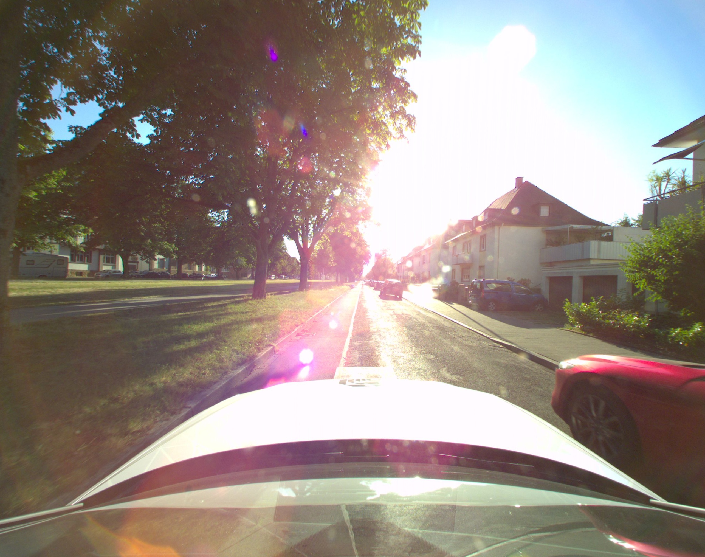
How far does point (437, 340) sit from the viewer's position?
7.16 m

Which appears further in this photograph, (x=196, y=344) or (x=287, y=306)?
(x=287, y=306)

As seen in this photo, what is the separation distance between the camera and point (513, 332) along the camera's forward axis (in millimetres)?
8969

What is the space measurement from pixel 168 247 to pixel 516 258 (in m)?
40.0

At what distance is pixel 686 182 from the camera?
880 centimetres

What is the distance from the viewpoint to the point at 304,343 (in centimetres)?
687

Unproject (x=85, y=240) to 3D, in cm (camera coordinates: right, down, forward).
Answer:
(-4180, -583, 4266)

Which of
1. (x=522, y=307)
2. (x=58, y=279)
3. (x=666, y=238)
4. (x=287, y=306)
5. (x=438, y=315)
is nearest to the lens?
(x=666, y=238)

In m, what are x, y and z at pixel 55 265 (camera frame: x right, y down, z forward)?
(-31.70, -1.38, 29.07)

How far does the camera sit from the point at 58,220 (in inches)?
1051

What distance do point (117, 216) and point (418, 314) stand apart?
12.0 metres

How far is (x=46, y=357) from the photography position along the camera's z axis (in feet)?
13.1

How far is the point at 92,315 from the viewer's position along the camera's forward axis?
24.3 feet

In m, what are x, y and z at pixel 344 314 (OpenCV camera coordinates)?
(-0.33, 1.65, 12.32)

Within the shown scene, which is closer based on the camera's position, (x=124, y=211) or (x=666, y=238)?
(x=666, y=238)

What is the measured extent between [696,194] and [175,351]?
1379 cm

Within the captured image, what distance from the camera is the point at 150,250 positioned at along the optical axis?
33.8 metres

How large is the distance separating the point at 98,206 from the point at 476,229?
90.4ft

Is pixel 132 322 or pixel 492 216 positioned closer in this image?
pixel 132 322

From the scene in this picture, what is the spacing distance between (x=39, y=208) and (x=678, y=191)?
3917 cm

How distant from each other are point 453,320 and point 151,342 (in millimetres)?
10909

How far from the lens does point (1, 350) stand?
3758mm

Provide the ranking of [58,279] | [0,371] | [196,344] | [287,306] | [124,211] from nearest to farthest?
[0,371], [196,344], [124,211], [287,306], [58,279]
